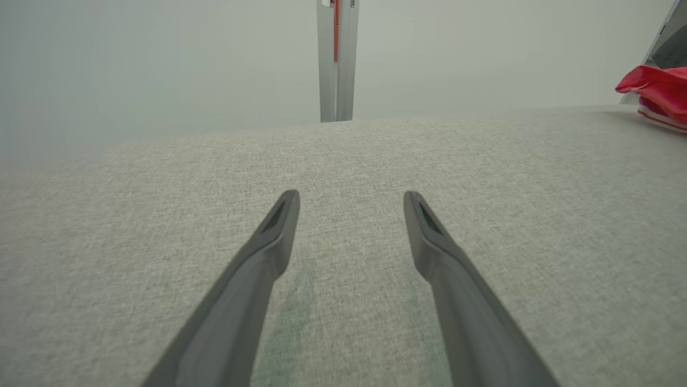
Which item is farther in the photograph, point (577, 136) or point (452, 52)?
point (452, 52)

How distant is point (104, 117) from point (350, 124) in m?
0.503

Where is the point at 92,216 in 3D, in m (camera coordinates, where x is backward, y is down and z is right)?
(-0.148, 0.019, -0.148)

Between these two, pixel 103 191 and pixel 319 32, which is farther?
pixel 319 32

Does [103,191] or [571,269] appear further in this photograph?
[103,191]

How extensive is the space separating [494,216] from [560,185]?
7.4 cm

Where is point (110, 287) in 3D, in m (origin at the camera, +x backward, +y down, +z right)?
(-0.111, 0.046, -0.103)

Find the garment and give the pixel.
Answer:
(658, 88)

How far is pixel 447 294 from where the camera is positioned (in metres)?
0.068

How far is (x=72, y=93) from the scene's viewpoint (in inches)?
17.33

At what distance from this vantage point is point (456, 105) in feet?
2.217

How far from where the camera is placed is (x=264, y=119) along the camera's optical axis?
0.564 metres

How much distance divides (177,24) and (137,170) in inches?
14.84

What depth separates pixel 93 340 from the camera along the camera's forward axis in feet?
0.306

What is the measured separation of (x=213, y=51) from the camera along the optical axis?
468 millimetres

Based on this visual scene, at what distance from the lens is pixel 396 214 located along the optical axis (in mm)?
152

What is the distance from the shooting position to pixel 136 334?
0.315 ft

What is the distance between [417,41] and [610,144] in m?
0.423
